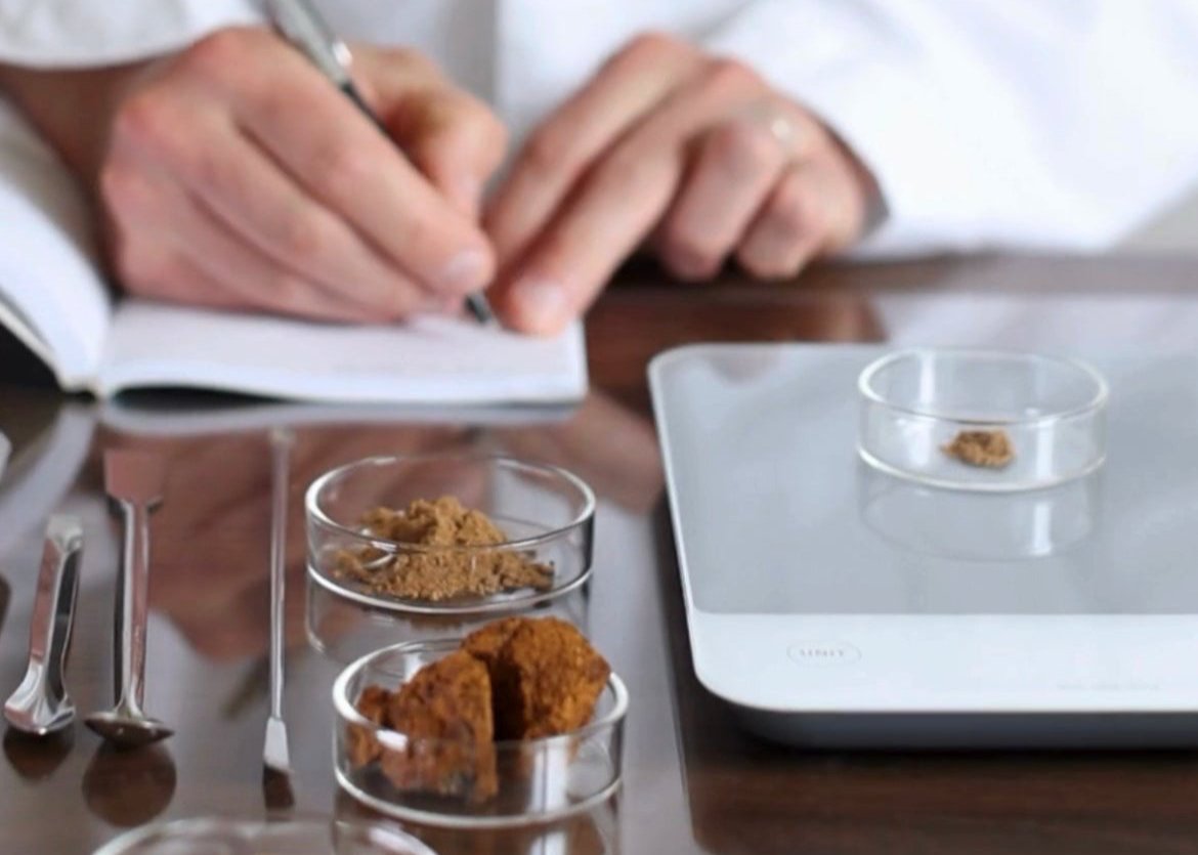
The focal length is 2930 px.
Question: Let me know the depth of the stainless steel tool seen at (276, 601).
Answer: 0.662 meters.

Question: Find the distance between the notebook page seen at (340, 358) and the camera.
Answer: 0.867 meters.

Question: The glass petri dish seen at (460, 764) or the petri dish with brown powder seen at (450, 532), which one's closer?
Answer: The glass petri dish.

Question: For this image, determine the depth of point (809, 680).
Answer: 0.608 meters.

Question: distance from the spoon-shaped scoop seen at (131, 596) to the glass petri dish seen at (460, 764)?
Answer: 0.123 meters.

Question: Please determine whether point (318, 658) is closer to the camera than point (498, 299).
Answer: Yep.

Question: How far is the notebook page seen at (340, 358) located from the stainless steel tool seen at (276, 601)?
Answer: 0.214 meters.

Question: Depth difference? point (842, 387) vs. the spoon-shaped scoop seen at (131, 596).
Answer: 0.160 meters.

